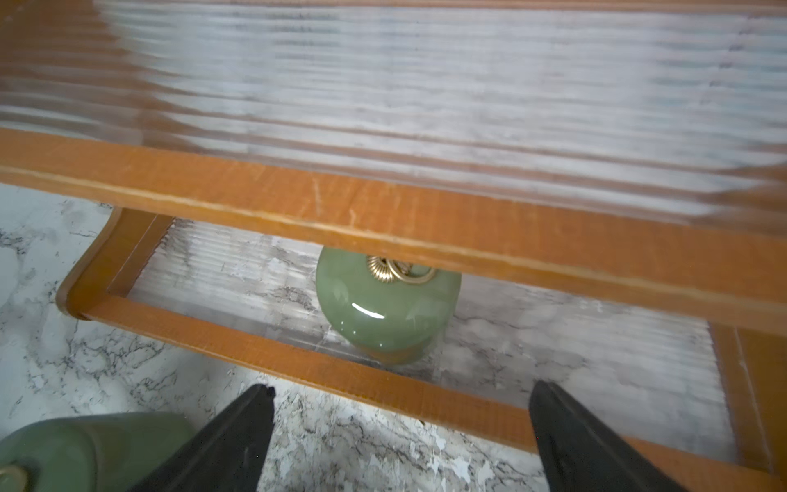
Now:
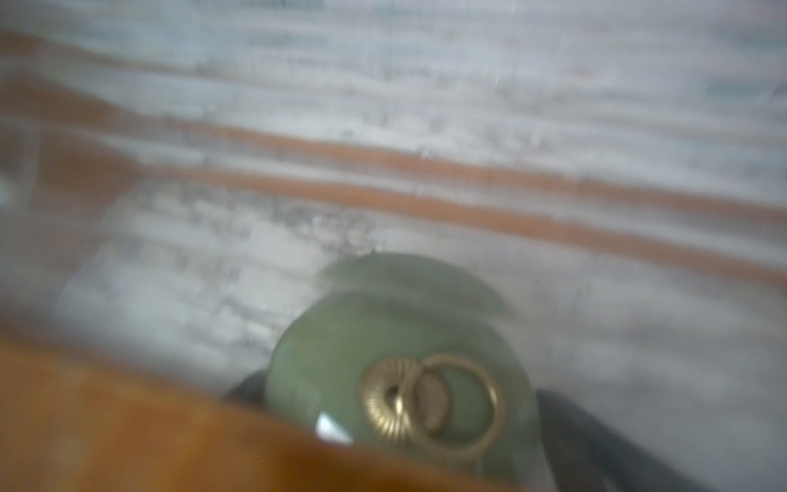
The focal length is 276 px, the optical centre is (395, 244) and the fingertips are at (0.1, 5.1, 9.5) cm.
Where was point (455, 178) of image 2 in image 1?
[441, 166]
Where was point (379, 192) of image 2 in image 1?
[384, 175]
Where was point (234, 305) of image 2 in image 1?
[280, 255]
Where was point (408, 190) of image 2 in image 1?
[407, 171]
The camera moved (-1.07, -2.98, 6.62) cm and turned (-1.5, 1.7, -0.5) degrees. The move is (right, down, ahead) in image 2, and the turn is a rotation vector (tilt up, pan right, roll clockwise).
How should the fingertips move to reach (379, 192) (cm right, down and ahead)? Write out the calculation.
Match in image 1: (384, 175)
Lens distortion: small, but non-square pixels can throw off triangulation
Depth ≈ 20.3 cm
Right of the camera ≈ -1.2 cm
Down from the camera ≈ -3.5 cm
Offset = (right, down, depth) - fingertips = (-1.2, -3.5, 20.3) - (0.1, 5.1, 9.5) = (-1.3, -8.6, 10.8) cm
Between the fingers? no
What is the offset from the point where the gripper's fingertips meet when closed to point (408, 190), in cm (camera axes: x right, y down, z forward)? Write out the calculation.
Match in image 1: (407, 171)
Lens distortion: small, but non-square pixels can throw off triangulation
Depth ≈ 20.3 cm
Right of the camera ≈ 1.0 cm
Down from the camera ≈ -3.7 cm
Offset = (right, down, depth) - fingertips = (1.0, -3.7, 20.3) - (0.1, 5.1, 9.5) = (0.9, -8.8, 10.8) cm
Between the fingers? no
